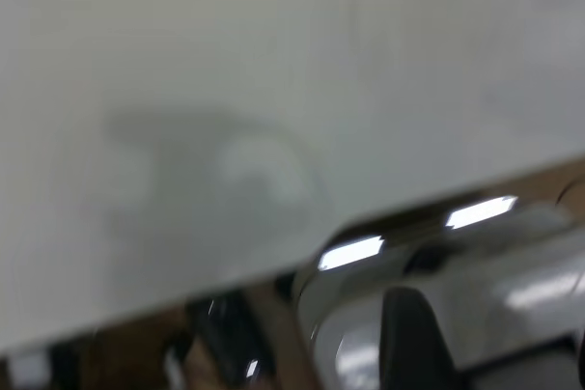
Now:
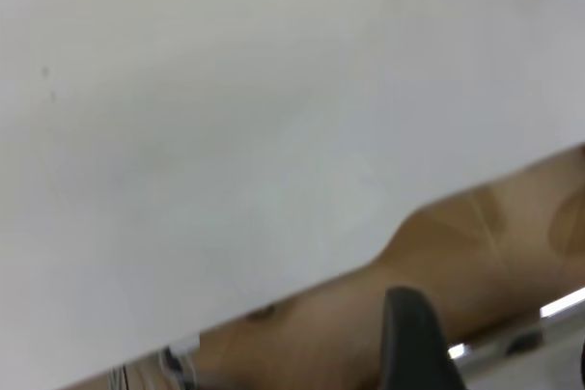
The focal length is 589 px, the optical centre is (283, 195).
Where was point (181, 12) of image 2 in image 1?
[136, 2]
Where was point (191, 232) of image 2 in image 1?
[141, 230]
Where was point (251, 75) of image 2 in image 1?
[206, 81]
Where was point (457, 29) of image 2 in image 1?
[411, 53]
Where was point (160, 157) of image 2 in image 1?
[112, 157]
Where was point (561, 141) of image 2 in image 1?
[484, 172]
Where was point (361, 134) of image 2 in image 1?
[307, 151]
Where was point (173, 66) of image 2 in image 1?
[126, 62]
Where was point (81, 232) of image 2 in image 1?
[34, 223]
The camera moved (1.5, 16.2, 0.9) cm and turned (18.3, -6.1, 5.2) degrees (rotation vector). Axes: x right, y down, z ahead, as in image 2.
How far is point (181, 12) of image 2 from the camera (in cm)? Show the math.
In image 1: (136, 2)
Lens distortion: small
Corrected for the turn = (136, 2) rotated by (-18.3, 6.1, -5.2) degrees = (199, 209)
Parallax in y = 209 - 12 = 197 px
Pixels from centre = 209 - 195 = 14 px
Depth = (focal length * move down - pixels from centre * move ahead) / parallax = (589 * 16.2 - 14 * 0.9) / 197 = (9541.8 - 12.6) / 197 = 9529.2 / 197 = 48.4 cm
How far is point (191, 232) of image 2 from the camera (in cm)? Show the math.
In image 1: (141, 230)
Lens distortion: small
Corrected for the turn = (141, 230) rotated by (-18.3, 6.1, -5.2) degrees = (211, 438)
Parallax in y = 438 - 232 = 206 px
Pixels from centre = 438 - 195 = 243 px
Depth = (focal length * move down - pixels from centre * move ahead) / parallax = (589 * 16.2 - 243 * 0.9) / 206 = (9541.8 - 218.7) / 206 = 9323.1 / 206 = 45.3 cm
